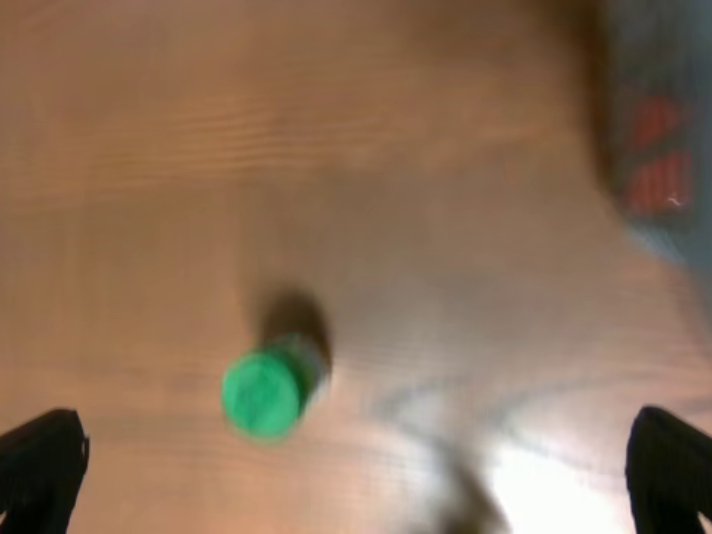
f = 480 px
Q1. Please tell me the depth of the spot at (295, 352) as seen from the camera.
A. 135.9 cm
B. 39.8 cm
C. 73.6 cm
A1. B

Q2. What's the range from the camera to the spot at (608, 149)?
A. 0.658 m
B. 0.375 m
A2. B

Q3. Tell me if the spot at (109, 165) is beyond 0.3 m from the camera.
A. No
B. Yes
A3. B

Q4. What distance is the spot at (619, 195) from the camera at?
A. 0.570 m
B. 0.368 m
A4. B

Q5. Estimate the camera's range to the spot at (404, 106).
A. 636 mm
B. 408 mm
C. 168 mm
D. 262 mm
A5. B

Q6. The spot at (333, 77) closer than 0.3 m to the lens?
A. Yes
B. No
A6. B

